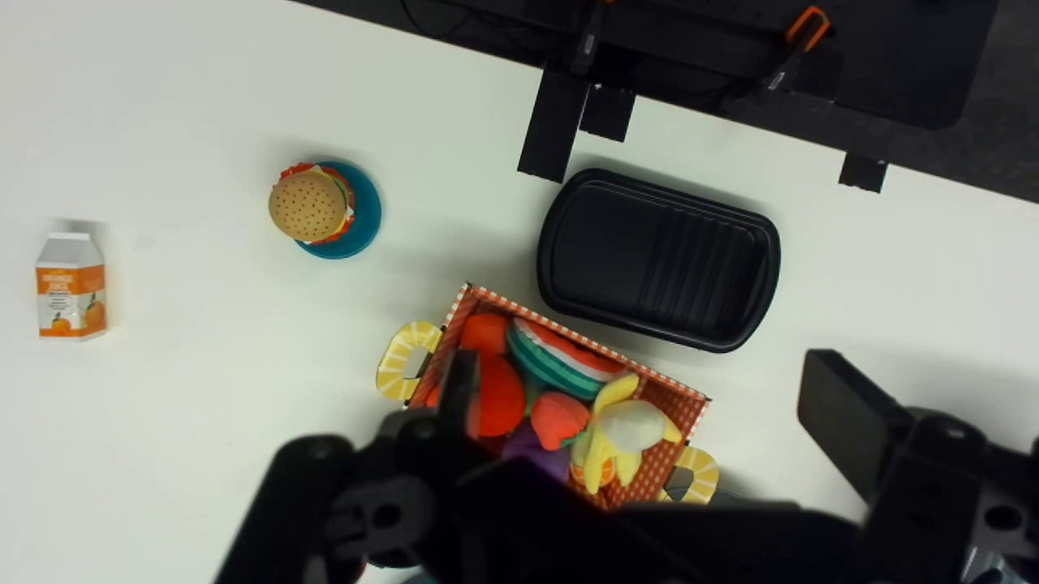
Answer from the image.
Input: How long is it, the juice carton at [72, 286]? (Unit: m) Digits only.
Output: 0.11
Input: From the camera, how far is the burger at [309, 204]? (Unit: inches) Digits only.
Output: 22
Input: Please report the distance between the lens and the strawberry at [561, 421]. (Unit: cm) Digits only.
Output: 55
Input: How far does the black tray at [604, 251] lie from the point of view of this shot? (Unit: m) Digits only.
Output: 0.64
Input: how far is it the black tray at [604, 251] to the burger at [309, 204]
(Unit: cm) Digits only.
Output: 30
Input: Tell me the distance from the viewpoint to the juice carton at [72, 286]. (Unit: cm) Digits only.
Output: 57
